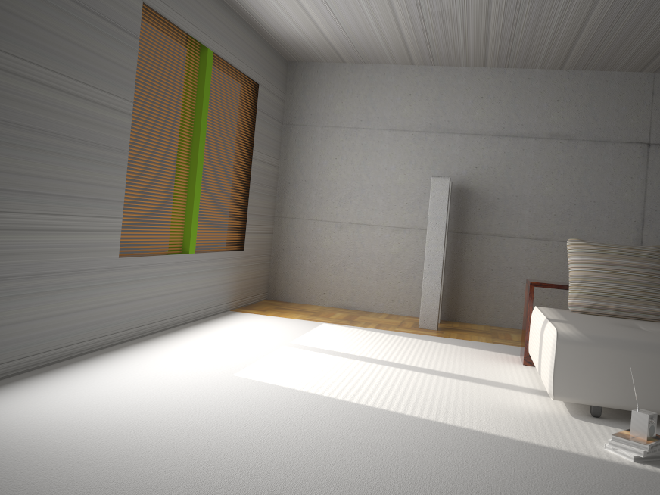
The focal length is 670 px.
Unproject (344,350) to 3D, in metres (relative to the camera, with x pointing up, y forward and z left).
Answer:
(-0.87, 5.75, -0.12)

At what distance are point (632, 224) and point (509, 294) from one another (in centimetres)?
162

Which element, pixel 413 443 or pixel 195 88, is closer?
pixel 413 443

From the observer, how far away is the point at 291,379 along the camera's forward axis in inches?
178

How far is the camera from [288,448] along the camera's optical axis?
10.4 feet

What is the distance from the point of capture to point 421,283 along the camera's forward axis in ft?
27.4

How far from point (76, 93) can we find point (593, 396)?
3.76 meters

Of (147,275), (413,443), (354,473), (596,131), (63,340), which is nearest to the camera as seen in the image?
(354,473)

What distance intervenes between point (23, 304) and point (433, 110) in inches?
225

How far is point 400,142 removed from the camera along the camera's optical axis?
839 cm

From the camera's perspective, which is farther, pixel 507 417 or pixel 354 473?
pixel 507 417

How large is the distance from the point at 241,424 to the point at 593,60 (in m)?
6.07

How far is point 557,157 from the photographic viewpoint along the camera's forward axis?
800 centimetres

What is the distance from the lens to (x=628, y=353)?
4142mm

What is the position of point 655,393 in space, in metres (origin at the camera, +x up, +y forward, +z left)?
(-0.87, 4.11, -1.95)

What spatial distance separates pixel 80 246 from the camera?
4.47 meters

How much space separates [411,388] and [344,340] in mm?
1674

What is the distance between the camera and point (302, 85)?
8644 millimetres

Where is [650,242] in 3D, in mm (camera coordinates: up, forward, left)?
(62, 7809, -3698)

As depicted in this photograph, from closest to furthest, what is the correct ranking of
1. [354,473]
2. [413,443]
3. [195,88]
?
[354,473] → [413,443] → [195,88]

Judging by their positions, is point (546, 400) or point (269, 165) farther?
point (269, 165)

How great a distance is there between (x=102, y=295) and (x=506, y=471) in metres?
3.04

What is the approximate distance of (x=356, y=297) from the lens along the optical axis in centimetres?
854
